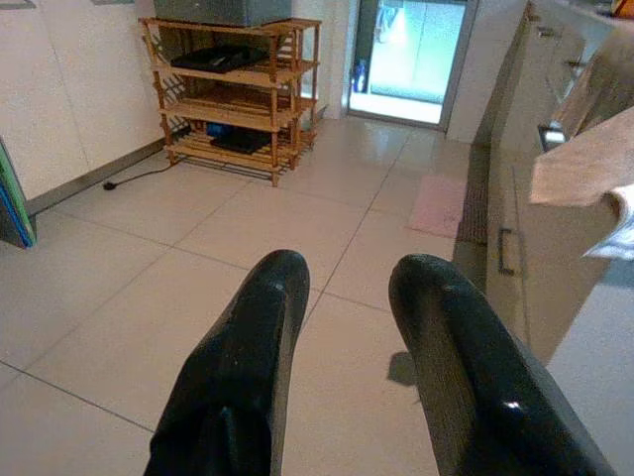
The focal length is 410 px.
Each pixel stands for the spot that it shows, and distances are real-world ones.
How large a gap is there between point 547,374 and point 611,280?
49.0 cm

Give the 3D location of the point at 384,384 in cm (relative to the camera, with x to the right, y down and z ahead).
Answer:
(15.1, 34.9, 96.3)

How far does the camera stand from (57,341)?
100.7cm

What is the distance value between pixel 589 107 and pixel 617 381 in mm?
356

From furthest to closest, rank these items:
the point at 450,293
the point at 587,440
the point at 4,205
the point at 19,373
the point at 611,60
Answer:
the point at 4,205
the point at 19,373
the point at 611,60
the point at 450,293
the point at 587,440

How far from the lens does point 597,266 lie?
1.538 ft

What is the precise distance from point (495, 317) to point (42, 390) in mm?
1111

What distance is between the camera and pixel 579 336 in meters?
0.509

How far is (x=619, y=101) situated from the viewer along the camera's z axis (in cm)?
42.2

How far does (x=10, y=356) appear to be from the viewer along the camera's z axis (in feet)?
3.169

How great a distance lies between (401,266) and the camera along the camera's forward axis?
0.100 meters

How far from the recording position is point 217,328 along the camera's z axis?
7.0 centimetres

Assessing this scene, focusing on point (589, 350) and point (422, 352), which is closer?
point (422, 352)

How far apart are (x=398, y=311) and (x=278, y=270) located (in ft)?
0.116

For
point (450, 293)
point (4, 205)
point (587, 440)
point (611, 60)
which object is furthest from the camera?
point (4, 205)

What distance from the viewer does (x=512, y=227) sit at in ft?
3.083

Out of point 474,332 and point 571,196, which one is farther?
point 571,196

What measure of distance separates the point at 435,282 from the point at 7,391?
1138mm

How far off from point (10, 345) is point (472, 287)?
123.8 centimetres

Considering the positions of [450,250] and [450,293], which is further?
[450,250]

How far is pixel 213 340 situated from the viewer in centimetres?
6.7

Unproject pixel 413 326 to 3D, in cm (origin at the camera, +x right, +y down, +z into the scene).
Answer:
(2.1, 2.1, 9.4)

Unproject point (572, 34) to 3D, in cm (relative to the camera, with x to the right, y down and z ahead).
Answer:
(51.6, -42.1, 82.7)
